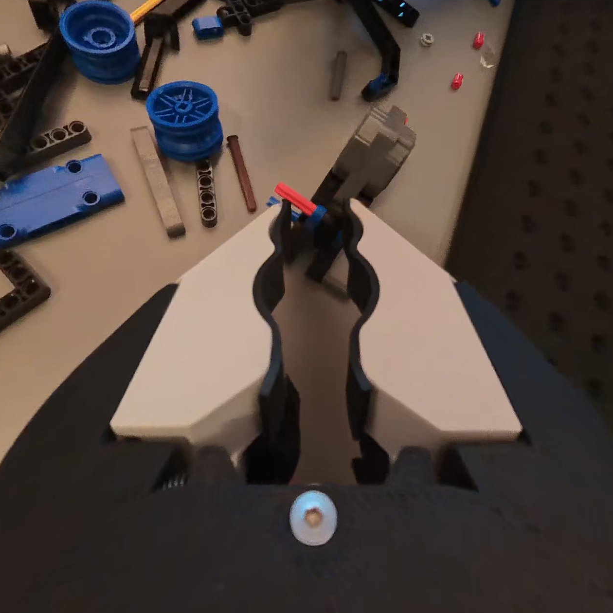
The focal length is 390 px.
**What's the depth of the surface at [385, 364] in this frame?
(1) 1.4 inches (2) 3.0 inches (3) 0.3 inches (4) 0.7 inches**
(2) 3.0 inches

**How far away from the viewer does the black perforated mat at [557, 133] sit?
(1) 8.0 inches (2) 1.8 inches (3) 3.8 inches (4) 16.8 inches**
(1) 8.0 inches

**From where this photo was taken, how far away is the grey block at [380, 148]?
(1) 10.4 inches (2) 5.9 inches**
(2) 5.9 inches

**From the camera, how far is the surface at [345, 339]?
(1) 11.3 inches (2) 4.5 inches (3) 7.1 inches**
(3) 7.1 inches

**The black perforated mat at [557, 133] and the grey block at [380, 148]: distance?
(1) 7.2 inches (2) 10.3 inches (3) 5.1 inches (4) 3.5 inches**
(3) 5.1 inches

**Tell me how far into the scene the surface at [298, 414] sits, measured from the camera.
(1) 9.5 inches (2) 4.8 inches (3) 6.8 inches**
(3) 6.8 inches

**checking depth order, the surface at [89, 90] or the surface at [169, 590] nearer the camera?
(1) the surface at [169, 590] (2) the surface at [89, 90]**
(1) the surface at [169, 590]

